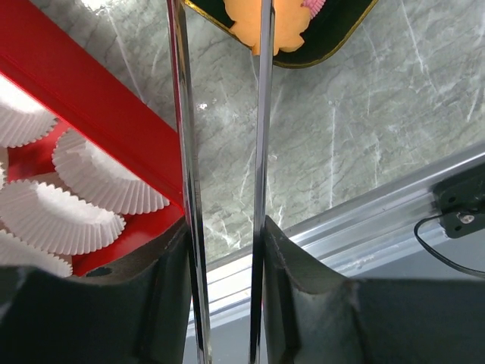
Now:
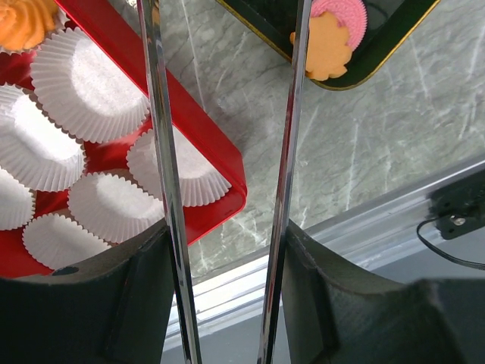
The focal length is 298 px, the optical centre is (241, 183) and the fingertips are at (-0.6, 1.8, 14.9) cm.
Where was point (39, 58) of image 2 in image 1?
out of view
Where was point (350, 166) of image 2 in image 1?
[330, 158]
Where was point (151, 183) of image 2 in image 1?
[91, 188]
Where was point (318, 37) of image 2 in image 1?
out of view
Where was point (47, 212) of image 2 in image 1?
out of view
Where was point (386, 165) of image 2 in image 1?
[375, 156]
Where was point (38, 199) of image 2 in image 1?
out of view
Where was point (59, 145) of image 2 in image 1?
out of view
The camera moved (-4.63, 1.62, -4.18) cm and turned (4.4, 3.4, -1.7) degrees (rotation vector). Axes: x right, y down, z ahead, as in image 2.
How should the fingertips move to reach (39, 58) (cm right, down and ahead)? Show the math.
Match in image 1: out of view, so can't triangulate
Depth ~ 18.4 cm
Right of the camera ~ -12.7 cm
Down from the camera ~ -7.9 cm
From the fingertips = (right, down, depth) - fingertips = (-12.7, -7.9, 18.4) - (-0.6, 1.8, 14.9) = (-12.1, -9.7, 3.5) cm
Between the fingers? no
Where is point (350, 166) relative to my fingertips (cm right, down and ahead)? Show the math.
Match in image 1: (330, 158)
Lens distortion: small
Corrected for the turn = (330, 158) rotated by (-4.4, -3.4, 1.7) degrees = (311, 183)
Disparity in x = 311 - 350 = -39 px
Pixels from centre = 311 - 241 = 70 px
Depth = (focal length * move right - pixels from centre * move ahead) / disparity = (298 * (-4.63) - 70 * (-4.18)) / (-39) = (-1379.74 - (-292.6)) / (-39) = -1087.14 / (-39) = 27.9 cm
Right of the camera = (x - centre x) * depth / focal length = (350 - 241) * 27.9 / 298 = 10.2 cm
Down from the camera = (y - centre y) * depth / focal length = (166 - 183) * 27.9 / 298 = -1.6 cm
From the fingertips = (right, down, depth) - fingertips = (10.2, -1.6, 27.9) - (-0.6, 1.8, 14.9) = (10.8, -3.4, 13.0) cm
Between the fingers? no
